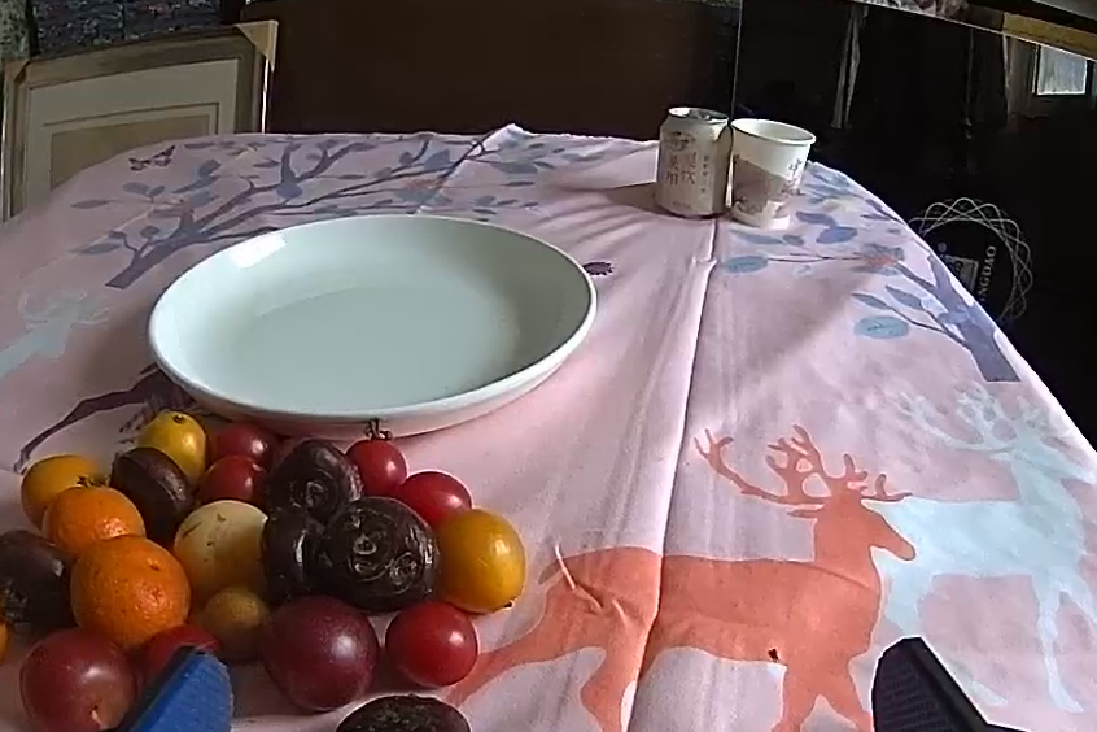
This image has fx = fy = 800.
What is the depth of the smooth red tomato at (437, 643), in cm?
26.9
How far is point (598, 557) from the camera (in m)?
0.321
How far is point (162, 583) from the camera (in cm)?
25.4
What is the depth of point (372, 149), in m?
0.804
